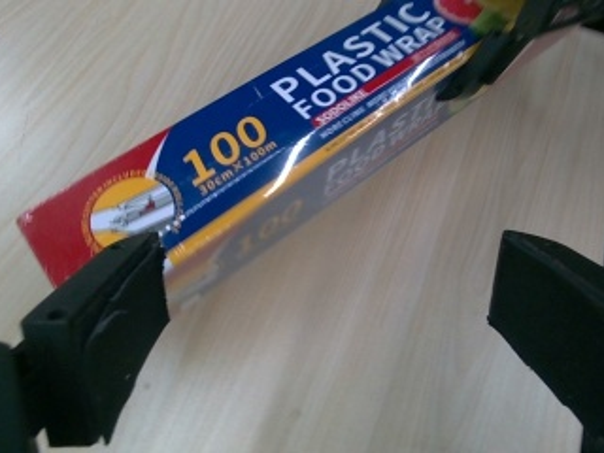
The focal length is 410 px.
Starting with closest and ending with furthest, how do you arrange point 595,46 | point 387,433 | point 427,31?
point 427,31, point 387,433, point 595,46

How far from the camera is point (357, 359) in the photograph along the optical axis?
24.2cm

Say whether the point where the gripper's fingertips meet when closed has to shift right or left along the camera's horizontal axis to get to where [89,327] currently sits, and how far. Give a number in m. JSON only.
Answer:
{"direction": "left", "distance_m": 0.040}

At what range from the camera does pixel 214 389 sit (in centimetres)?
22.9

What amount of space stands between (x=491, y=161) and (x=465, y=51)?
14.2 centimetres

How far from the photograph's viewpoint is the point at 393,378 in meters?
0.240

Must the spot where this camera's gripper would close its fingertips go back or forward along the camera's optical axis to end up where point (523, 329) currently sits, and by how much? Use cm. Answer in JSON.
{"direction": "back", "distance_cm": 2.3}

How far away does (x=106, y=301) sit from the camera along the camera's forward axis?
0.232ft

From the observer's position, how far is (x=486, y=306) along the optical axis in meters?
0.262

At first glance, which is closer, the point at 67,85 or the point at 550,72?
the point at 67,85

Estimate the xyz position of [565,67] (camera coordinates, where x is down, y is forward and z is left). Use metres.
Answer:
(-0.137, 0.357, -0.225)

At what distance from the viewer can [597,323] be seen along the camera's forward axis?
0.071 m

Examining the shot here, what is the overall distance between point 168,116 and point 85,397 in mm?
271

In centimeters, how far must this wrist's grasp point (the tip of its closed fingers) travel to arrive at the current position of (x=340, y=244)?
15.9

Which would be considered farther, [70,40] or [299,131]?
[70,40]

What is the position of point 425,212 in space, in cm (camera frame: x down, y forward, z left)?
(-1.0, 28.7, -8.5)

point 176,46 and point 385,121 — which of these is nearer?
point 385,121

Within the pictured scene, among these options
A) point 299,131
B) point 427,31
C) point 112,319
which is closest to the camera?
point 112,319

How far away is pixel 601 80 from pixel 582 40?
0.045 meters

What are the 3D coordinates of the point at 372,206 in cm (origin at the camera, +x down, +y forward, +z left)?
(-1.4, 28.5, -4.9)

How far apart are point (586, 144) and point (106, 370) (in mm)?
369

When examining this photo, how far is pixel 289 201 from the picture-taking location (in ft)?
0.568

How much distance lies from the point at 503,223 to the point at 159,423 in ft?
0.827

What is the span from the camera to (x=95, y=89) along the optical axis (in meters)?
0.308

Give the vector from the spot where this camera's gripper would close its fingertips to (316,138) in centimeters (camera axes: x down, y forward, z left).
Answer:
(-4.2, 5.0, 0.0)

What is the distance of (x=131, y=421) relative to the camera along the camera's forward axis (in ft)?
0.717

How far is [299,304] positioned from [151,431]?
0.351 ft
